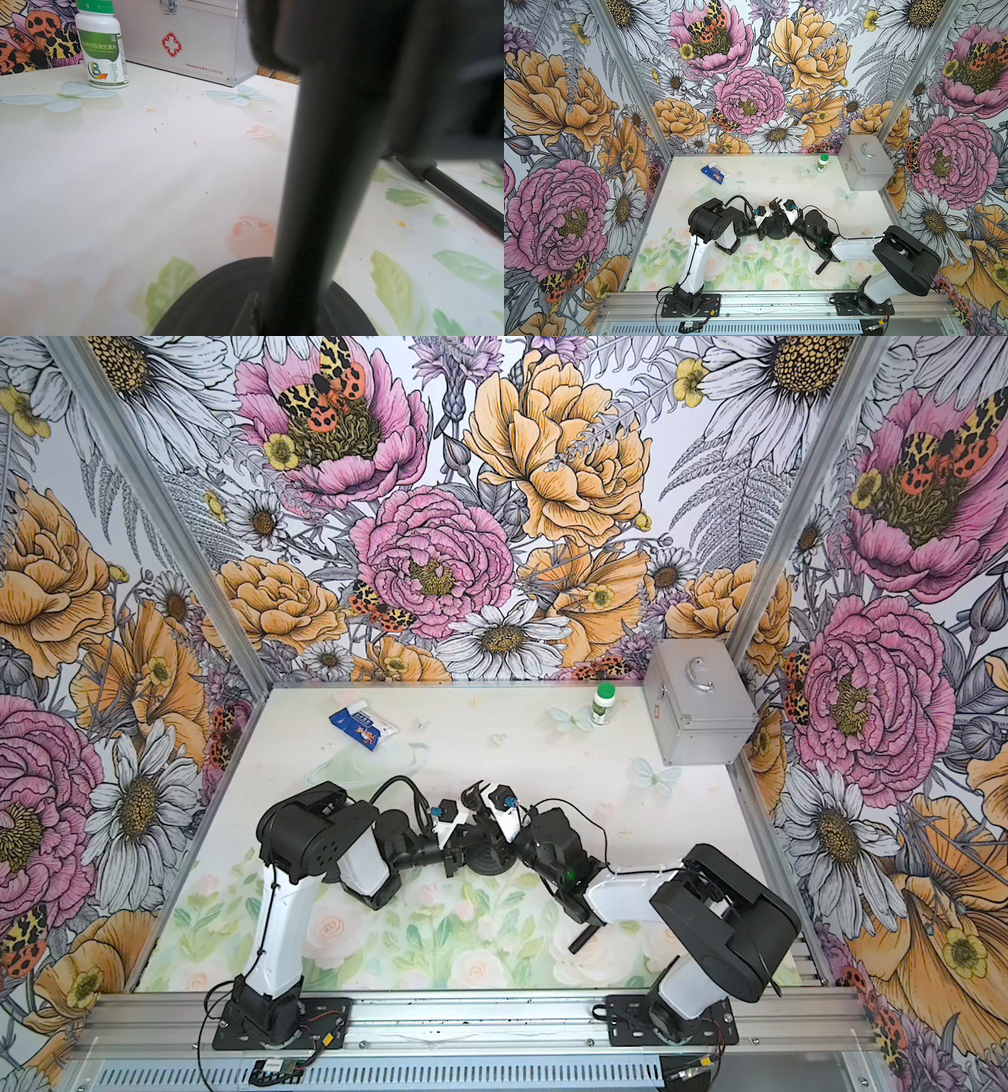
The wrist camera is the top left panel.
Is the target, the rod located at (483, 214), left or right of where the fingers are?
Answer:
The rod located at (483, 214)? right.
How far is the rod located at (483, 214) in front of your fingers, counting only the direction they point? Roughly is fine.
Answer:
It's 5 in.
